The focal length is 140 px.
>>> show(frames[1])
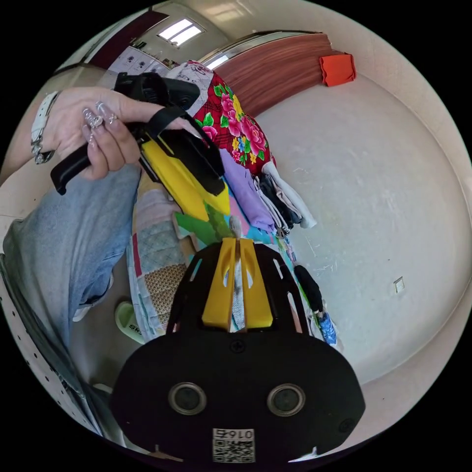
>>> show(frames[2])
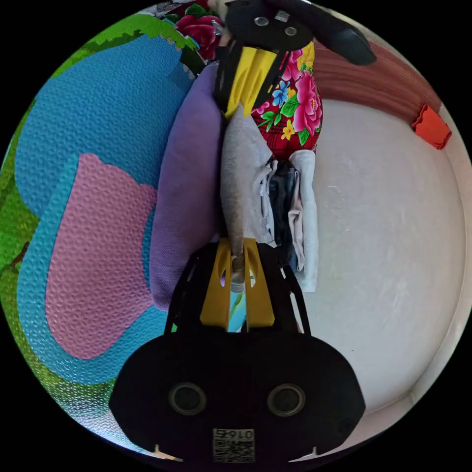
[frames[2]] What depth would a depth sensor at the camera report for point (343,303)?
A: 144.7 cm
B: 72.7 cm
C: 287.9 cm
B
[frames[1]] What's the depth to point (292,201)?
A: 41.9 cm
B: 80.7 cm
B
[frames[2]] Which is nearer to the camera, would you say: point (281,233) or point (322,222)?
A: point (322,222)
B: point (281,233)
B
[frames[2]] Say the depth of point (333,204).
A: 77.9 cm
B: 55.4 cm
A
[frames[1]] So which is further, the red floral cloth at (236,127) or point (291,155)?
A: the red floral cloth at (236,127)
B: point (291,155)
B
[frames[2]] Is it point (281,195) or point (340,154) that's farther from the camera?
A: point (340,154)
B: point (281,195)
A
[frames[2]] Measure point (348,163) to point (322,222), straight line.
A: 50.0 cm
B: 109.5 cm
A
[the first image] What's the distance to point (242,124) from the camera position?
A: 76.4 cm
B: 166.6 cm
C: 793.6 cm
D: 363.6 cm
A
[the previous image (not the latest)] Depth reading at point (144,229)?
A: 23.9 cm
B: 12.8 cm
A
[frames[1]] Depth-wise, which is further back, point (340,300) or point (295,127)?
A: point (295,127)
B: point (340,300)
A
